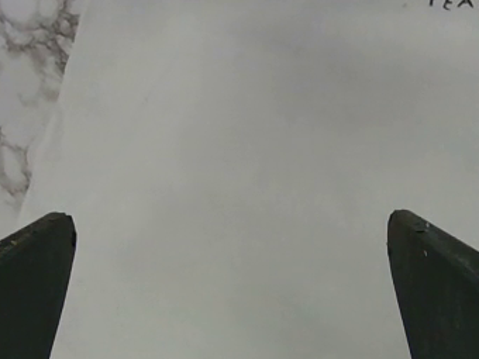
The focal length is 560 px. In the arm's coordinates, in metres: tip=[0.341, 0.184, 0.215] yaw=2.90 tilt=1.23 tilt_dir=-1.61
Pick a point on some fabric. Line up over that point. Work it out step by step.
Fabric: pixel (357, 16)
Spot straight below the gripper: (417, 275)
Error right in the image ~ -0.020 m
Error up in the image ~ 0.169 m
Image right, in the arm's axes = (cos(yaw), sin(yaw)) = (cos(2.90), sin(2.90)) = (-0.971, 0.239)
Image up, in the arm's axes = (-sin(yaw), cos(yaw)) = (-0.239, -0.971)
Move = error right * image right + error up * image up = -0.020 * (-0.971, 0.239) + 0.169 * (-0.239, -0.971) = (-0.021, -0.169) m
New position = tip + move = (0.341, 0.184) + (-0.021, -0.169) = (0.320, 0.015) m
Length of the move = sqrt((-0.021)**2 + (-0.169)**2) = 0.170 m
Lined up before moving (within 0.02 m)? 0.170 >= 0.02, so no
